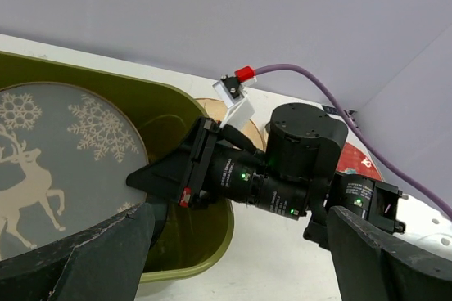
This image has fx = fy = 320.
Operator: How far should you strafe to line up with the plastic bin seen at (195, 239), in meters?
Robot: left by 0.074 metres
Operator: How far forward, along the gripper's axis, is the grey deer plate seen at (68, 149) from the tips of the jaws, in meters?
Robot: 0.169 metres
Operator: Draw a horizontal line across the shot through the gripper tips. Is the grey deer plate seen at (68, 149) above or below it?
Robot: above
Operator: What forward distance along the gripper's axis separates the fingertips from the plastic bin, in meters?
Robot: 0.140 metres
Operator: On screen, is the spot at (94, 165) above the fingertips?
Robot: yes
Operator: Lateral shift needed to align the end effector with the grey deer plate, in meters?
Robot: left by 0.202 metres
